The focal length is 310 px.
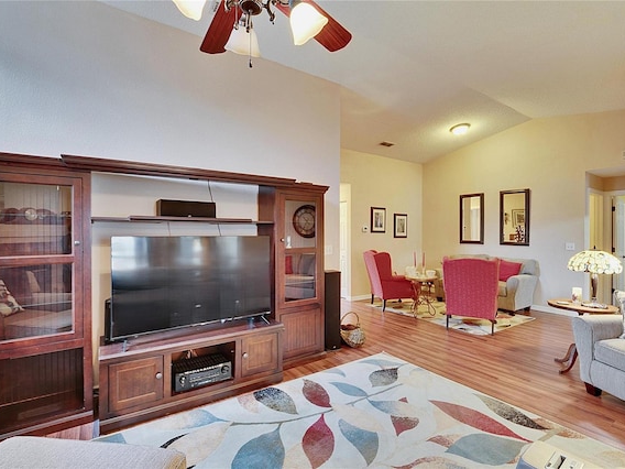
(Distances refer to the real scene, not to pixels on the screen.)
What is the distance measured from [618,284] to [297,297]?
20.5ft

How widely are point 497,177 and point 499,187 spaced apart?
0.66 ft

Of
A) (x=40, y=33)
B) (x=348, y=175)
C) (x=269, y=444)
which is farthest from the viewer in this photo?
(x=348, y=175)

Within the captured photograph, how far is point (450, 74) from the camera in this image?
3896 mm

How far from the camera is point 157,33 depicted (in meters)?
2.97

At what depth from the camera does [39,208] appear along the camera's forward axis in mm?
2336

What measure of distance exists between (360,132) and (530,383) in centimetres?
430

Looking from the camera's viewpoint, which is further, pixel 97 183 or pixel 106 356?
pixel 97 183

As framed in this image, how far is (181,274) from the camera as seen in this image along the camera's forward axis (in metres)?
2.71

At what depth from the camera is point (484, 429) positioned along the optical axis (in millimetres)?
2161

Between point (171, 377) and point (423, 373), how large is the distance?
2270 millimetres

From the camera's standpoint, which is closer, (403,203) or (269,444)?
(269,444)

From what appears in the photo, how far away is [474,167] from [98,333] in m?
6.93

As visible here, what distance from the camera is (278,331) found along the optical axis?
9.73 feet

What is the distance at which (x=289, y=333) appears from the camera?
331 centimetres

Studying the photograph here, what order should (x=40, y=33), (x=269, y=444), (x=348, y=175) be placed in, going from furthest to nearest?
(x=348, y=175) > (x=40, y=33) > (x=269, y=444)

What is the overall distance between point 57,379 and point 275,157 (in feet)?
9.07

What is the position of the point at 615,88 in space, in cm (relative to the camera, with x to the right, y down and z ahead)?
(386, -185, 389)

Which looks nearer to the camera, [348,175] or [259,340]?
[259,340]

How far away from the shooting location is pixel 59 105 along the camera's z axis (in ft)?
8.48

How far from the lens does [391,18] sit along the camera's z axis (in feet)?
9.41

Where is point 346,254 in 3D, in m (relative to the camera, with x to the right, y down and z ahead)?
(0.70, 0.42, 6.52)

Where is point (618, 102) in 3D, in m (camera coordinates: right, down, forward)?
(4.38, -1.88, 4.37)
